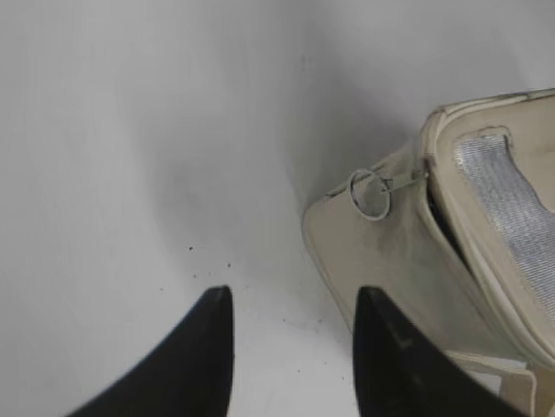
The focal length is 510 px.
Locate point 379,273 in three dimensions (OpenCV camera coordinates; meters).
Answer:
(0.058, 0.037, 0.291)

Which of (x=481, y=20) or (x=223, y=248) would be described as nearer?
(x=223, y=248)

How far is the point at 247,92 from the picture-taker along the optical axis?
1.232 feet

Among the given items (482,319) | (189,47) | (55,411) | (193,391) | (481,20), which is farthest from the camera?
(481,20)

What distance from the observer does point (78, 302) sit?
0.292 meters

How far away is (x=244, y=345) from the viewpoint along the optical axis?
324 mm

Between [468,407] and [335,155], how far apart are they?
0.326 metres

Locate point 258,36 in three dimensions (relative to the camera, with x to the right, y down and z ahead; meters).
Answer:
(-0.015, -0.135, 0.394)

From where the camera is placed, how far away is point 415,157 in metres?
0.249

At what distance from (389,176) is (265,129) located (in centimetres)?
13.3

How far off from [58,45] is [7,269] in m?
0.146

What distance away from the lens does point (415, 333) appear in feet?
0.316

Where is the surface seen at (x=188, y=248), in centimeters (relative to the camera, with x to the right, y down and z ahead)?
(-5.7, 2.6, 32.6)

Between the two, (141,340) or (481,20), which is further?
(481,20)

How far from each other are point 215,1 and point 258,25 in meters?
0.037

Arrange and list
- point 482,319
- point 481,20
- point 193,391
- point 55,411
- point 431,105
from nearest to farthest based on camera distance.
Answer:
point 193,391, point 482,319, point 55,411, point 431,105, point 481,20

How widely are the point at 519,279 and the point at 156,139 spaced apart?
0.756ft

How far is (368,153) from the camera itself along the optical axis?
0.405 m

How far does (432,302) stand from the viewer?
0.851 ft

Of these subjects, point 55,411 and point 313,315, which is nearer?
point 55,411

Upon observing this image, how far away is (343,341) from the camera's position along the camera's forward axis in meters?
0.352

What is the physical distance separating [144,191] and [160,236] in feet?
0.100

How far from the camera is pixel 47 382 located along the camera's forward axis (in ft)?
0.905
